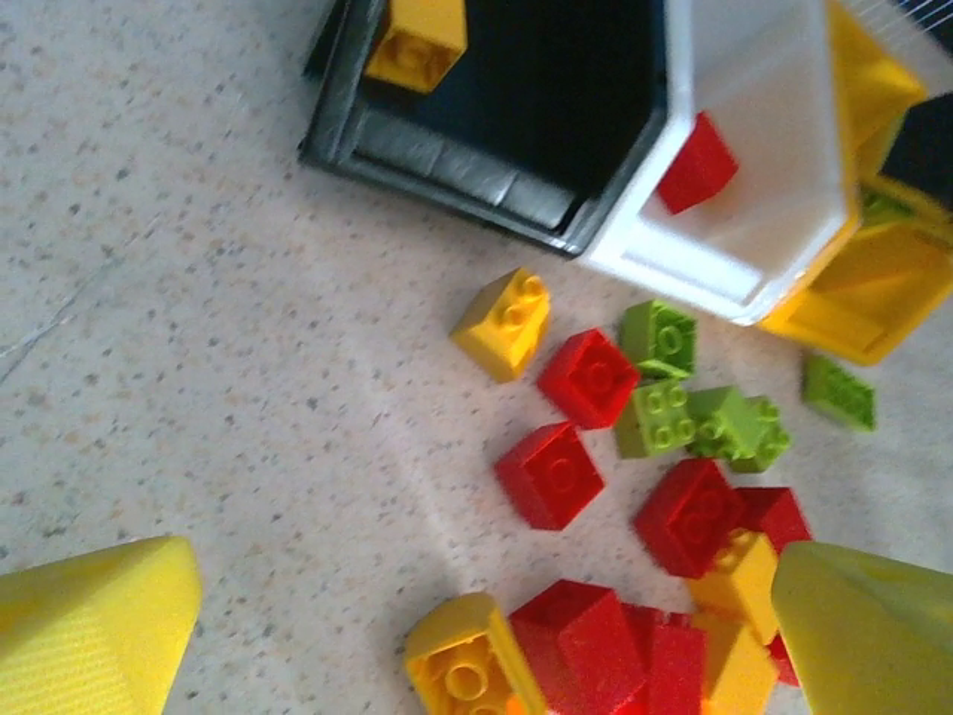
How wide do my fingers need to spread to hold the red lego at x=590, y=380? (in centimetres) About 3.7cm across.
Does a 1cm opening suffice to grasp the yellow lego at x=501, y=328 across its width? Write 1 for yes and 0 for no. 0
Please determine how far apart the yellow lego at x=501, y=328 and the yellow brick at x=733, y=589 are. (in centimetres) Looks like 16.1cm.
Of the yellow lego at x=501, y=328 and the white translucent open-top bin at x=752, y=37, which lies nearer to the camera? The yellow lego is closer.
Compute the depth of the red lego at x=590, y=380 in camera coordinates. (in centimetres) Depth: 24.8cm.
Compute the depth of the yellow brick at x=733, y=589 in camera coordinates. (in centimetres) That's 25.8cm.
